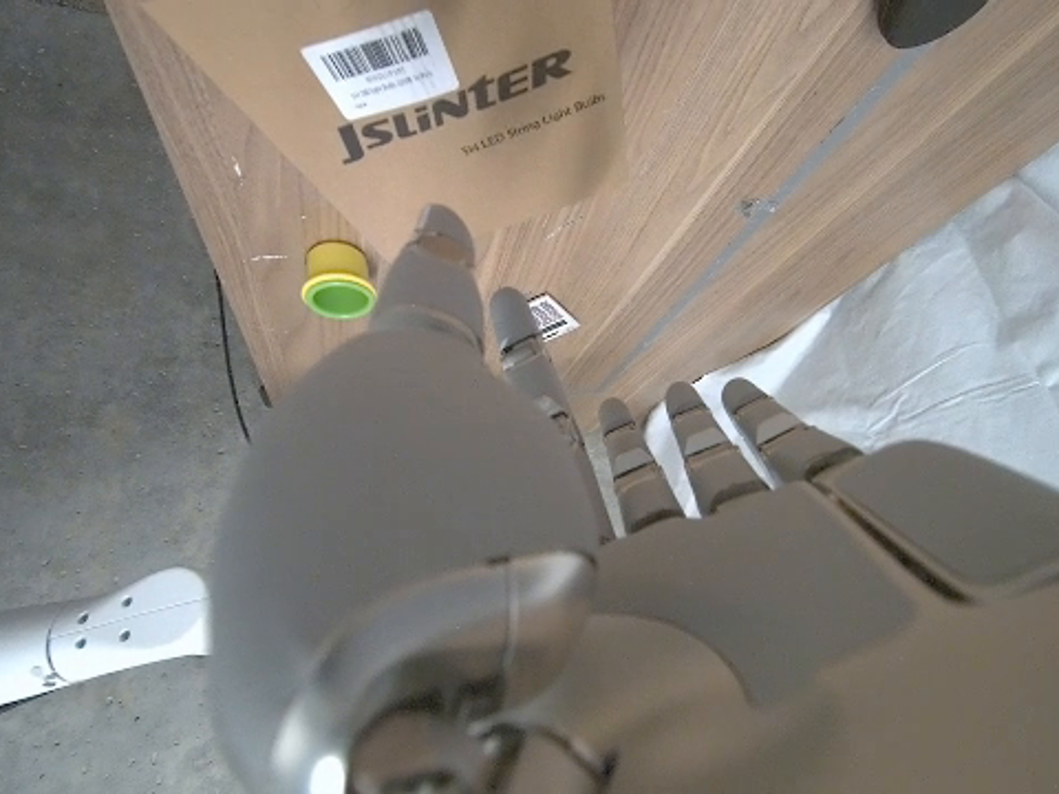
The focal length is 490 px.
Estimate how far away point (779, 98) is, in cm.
35.1
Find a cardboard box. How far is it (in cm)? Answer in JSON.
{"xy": [431, 100], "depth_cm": 19.9}
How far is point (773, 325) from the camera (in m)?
0.73
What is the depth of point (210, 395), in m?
0.80
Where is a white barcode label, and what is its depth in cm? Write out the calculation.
Pixel: (382, 67)
Edges: (326, 85), (444, 49)
Size in pixels = sqrt((444 - 326)**2 + (85 - 49)**2) = 123 px
Real size ~ 4.7 cm
Distance from the camera = focal length * real size / size in pixels = 490 * 4.7 / 123 = 18.7 cm
